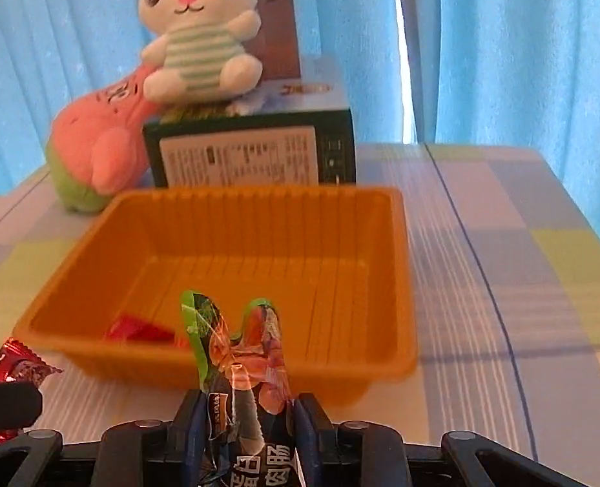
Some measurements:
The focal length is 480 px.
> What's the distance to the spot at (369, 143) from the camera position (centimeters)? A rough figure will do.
72 cm
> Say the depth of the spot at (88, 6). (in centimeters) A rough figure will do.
75 cm
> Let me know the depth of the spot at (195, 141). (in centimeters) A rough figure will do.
45 cm
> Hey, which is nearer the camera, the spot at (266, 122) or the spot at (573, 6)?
The spot at (266, 122)
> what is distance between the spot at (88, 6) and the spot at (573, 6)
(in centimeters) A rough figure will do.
79 cm
